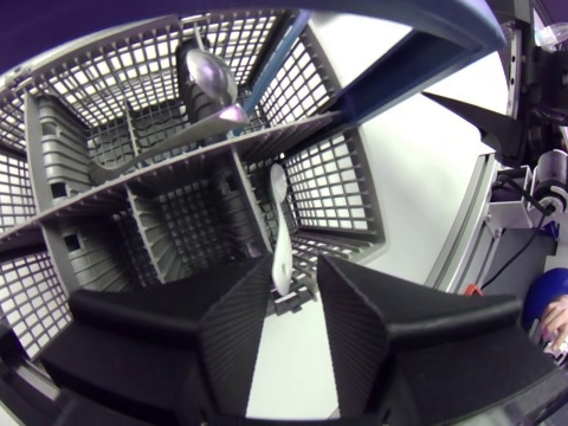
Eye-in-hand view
the shiny metal spoon at (207, 78)-the spot at pixel (383, 172) closer to camera: shiny metal spoon at (207, 78)
range to the spot at pixel (288, 214) (centimetres): 22.5
depth reading for the spot at pixel (137, 271) (centimetres): 19.3
the spot at pixel (186, 165) observed depth (centimetres): 11.3
the spot at pixel (282, 38) distance from lens (centimetres): 13.9
